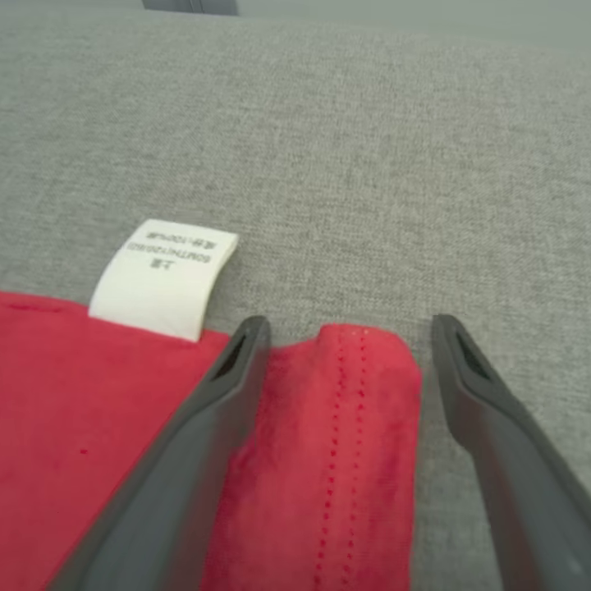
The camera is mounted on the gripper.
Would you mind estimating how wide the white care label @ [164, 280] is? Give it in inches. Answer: 1.1 in
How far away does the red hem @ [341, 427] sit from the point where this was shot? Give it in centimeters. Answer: I'd estimate 8.6 cm.
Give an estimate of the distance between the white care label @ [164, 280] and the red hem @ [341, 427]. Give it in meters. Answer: They're about 0.054 m apart.
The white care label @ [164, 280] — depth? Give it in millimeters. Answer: Estimated at 97 mm.
